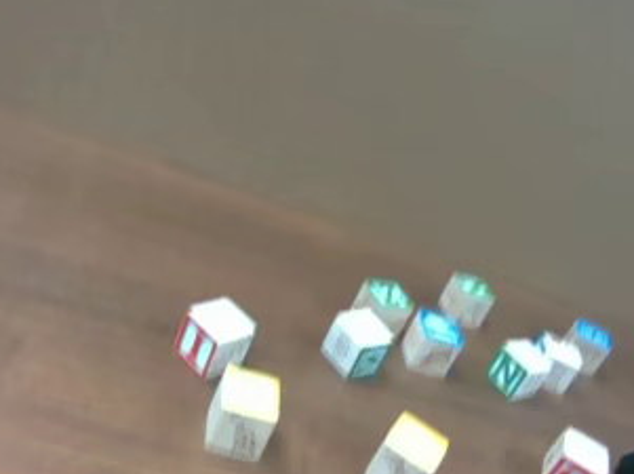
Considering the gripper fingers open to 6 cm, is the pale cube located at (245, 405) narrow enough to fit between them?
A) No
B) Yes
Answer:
B) Yes
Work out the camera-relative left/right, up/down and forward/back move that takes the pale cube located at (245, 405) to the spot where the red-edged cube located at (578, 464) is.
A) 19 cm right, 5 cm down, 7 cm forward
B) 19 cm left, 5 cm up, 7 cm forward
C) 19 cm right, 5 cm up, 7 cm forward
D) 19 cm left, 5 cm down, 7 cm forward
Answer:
A) 19 cm right, 5 cm down, 7 cm forward
